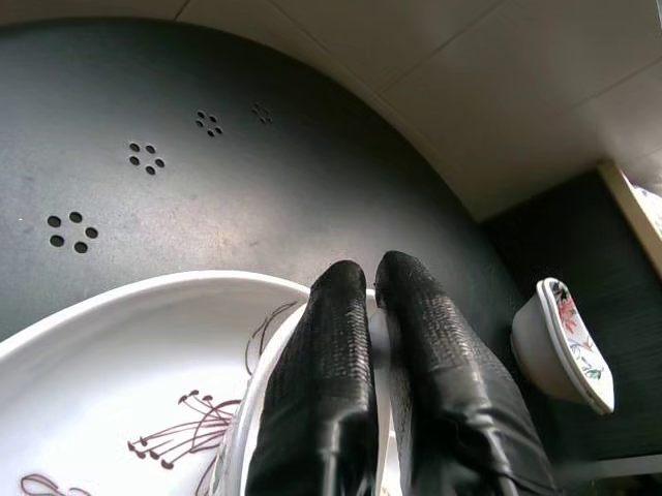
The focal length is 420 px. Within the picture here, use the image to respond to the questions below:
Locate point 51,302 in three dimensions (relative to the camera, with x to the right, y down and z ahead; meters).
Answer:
(-0.088, 0.018, 0.133)

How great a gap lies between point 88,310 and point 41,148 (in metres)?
0.08

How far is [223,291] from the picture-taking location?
0.15 metres

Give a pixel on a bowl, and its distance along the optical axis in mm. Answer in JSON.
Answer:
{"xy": [559, 346], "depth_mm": 392}

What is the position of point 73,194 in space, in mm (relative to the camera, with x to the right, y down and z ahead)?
(-94, -19, 156)

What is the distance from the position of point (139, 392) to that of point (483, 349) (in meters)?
0.11

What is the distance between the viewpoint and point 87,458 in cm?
11.7

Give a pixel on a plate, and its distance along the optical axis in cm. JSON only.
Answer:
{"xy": [93, 351], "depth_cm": 12.2}

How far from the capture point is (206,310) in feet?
0.49

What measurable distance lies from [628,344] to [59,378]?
621 millimetres

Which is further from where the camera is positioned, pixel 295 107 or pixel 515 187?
pixel 515 187

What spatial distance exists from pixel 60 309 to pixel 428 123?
0.46 m

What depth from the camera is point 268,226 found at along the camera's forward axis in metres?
0.23

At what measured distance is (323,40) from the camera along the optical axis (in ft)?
1.27

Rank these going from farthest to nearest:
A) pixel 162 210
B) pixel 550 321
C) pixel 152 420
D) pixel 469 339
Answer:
pixel 550 321, pixel 162 210, pixel 152 420, pixel 469 339

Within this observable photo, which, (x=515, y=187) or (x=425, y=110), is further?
(x=515, y=187)

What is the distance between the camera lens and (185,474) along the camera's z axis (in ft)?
0.44

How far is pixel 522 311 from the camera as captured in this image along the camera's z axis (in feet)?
1.44

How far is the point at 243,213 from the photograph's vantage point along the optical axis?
0.22 m
